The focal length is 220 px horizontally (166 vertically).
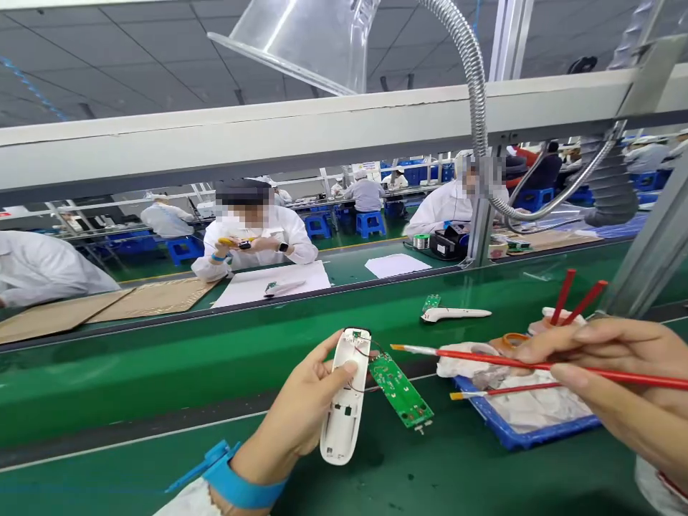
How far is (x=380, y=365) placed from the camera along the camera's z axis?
0.248 metres

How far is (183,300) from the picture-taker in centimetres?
75.0

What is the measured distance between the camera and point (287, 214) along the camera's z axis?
0.992 metres

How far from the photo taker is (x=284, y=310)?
64.3 cm

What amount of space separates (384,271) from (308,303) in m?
0.313

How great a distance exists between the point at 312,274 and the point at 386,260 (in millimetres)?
305

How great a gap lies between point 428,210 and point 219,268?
1.028m

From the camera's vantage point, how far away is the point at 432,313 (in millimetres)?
514

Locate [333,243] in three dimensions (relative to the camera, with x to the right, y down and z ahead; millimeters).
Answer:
(-270, -501, 5660)

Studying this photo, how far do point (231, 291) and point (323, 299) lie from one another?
0.347 m

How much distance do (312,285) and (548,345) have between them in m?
0.639

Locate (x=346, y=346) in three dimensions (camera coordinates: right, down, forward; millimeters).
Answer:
(3, 137, 261)

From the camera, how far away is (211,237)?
2.991 ft

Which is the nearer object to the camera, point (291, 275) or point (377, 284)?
point (377, 284)

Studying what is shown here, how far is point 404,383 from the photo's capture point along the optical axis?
9.23 inches

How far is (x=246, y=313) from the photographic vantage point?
2.093 ft

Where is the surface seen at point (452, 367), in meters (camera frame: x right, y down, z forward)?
(0.148, 0.197, 0.308)

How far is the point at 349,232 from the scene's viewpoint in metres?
5.519

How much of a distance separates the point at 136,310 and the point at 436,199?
1.356 metres
